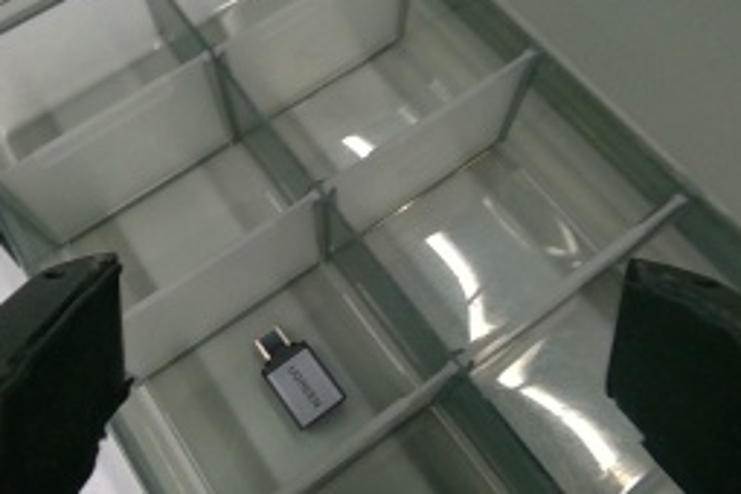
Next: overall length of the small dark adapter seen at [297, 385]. 26 mm
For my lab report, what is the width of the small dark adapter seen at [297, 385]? 13 mm
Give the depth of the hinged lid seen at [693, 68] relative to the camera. 192 mm
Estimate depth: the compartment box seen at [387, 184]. 163 mm
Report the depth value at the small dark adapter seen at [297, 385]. 162 mm
